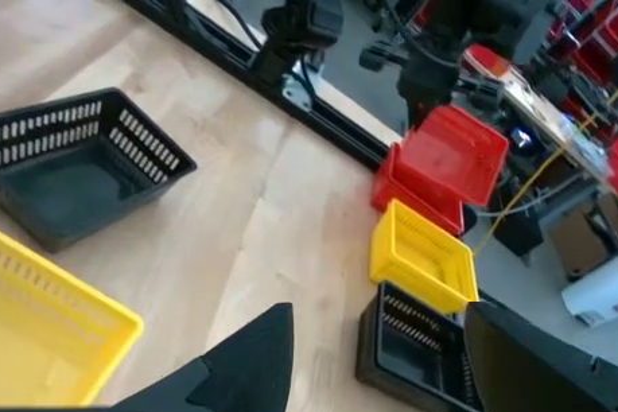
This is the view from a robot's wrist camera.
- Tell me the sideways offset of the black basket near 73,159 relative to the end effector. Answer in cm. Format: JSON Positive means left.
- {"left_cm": 25.7}
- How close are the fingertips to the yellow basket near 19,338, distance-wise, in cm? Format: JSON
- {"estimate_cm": 29.9}
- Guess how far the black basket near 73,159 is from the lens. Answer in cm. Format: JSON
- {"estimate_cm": 40.0}
